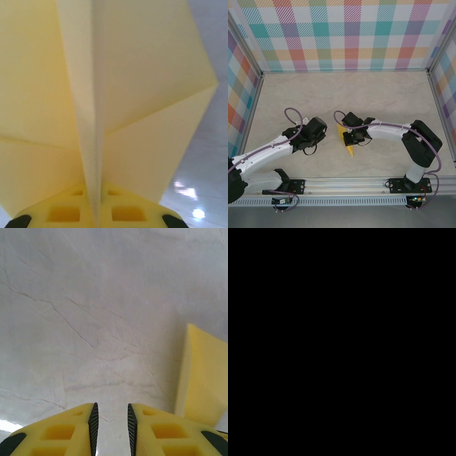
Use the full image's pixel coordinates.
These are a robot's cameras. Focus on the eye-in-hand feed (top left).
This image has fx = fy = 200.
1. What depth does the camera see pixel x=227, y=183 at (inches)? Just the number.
3.9
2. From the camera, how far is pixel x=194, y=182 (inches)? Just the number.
4.1
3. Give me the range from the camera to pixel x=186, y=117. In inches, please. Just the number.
3.8
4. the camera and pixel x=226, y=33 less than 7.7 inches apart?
Yes.
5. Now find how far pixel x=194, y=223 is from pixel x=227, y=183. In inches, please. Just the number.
1.1
